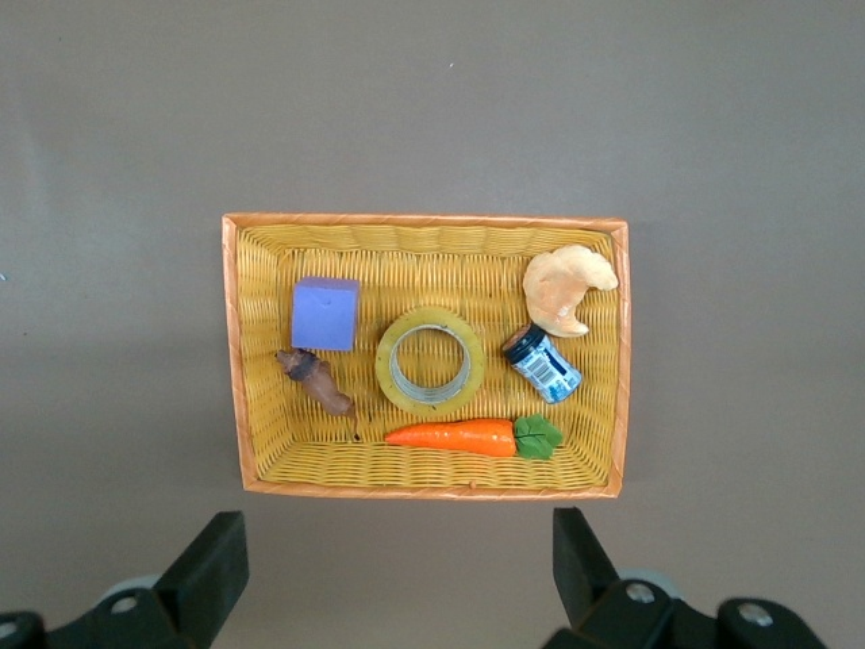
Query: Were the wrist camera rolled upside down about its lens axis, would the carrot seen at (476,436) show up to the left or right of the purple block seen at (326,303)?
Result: left
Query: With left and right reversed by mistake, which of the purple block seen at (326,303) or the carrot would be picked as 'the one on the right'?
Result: the purple block
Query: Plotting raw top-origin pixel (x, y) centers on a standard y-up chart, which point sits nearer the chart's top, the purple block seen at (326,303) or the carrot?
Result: the carrot
